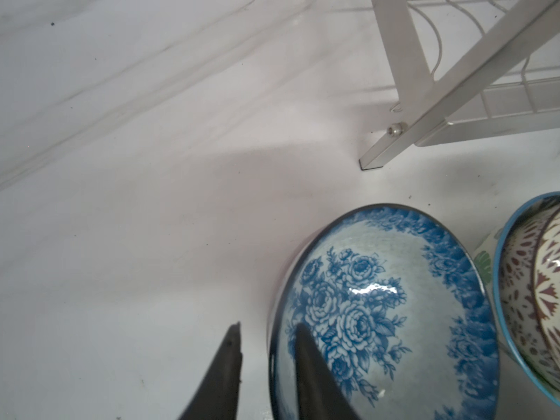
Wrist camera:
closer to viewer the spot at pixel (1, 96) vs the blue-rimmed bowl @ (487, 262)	the blue-rimmed bowl @ (487, 262)
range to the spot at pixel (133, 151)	19.2 cm
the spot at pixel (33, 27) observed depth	20.2 cm
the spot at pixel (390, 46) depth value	17.1 cm
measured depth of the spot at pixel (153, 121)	19.8 cm
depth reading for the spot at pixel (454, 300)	14.1 cm
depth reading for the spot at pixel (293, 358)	12.1 cm
